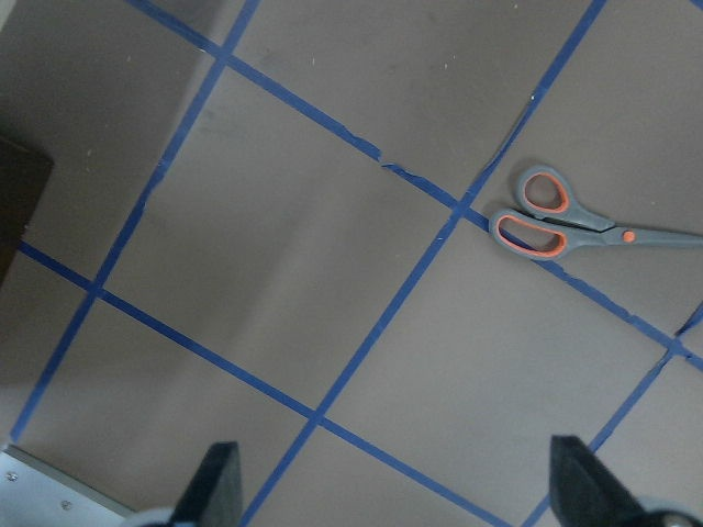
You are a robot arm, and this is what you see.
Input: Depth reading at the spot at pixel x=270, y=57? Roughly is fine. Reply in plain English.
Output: Estimated at 0.42 m.
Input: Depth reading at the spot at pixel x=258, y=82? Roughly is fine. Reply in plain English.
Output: Estimated at 0.42 m.
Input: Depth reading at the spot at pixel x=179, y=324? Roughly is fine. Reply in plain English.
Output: Estimated at 0.47 m.
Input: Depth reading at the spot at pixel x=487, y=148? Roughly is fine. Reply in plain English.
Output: Estimated at 0.43 m.
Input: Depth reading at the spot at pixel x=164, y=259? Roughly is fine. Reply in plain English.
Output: Estimated at 0.46 m.
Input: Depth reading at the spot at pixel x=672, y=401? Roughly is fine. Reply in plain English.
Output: Estimated at 0.48 m.
